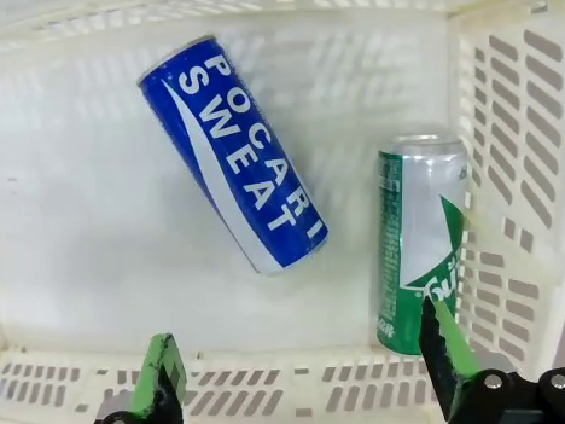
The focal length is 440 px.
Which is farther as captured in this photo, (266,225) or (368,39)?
(368,39)

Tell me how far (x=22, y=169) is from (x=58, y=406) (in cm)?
16.9

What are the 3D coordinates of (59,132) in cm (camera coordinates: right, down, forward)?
(-15.1, -5.5, 26.8)

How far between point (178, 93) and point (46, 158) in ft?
0.429

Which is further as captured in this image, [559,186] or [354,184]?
[354,184]

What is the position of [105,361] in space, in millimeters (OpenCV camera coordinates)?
(-137, 115, 306)

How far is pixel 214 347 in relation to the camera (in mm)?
313

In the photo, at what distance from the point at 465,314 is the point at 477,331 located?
2.0 cm

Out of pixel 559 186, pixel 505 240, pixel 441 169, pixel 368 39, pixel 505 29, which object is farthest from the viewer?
pixel 368 39

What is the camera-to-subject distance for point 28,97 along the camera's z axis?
0.261m

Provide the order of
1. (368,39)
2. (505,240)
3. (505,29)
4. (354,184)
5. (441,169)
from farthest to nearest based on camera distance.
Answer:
(354,184), (368,39), (441,169), (505,240), (505,29)

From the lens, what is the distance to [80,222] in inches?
11.28

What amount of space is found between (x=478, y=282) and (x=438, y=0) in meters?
0.161

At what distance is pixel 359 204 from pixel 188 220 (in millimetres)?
113

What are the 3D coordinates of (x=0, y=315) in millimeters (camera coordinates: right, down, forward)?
(-237, 87, 308)

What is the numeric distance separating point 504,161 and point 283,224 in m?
0.122

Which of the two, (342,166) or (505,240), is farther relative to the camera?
(342,166)

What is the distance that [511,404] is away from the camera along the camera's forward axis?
0.087m

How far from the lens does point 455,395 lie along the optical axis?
0.329 feet

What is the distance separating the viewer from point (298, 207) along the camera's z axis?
0.238 metres

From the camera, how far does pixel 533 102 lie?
0.560 feet

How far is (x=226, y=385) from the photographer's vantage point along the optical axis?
280 mm

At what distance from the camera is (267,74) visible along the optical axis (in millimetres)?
261
